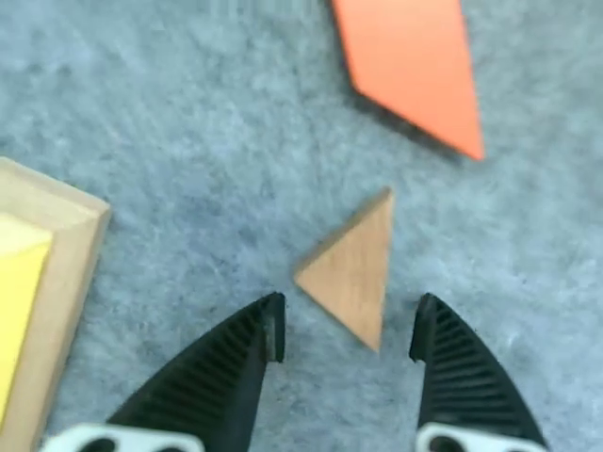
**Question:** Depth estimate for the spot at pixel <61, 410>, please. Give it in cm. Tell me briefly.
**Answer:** From the lens, the spot at pixel <61, 410> is about 14.0 centimeters away.

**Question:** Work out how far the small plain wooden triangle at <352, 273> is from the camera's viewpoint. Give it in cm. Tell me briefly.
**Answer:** Looking through the camera, the small plain wooden triangle at <352, 273> is about 11.1 centimeters away.

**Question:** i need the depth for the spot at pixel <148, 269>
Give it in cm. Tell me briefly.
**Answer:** Seen from the camera, the spot at pixel <148, 269> lies at a depth of 12.1 centimeters.

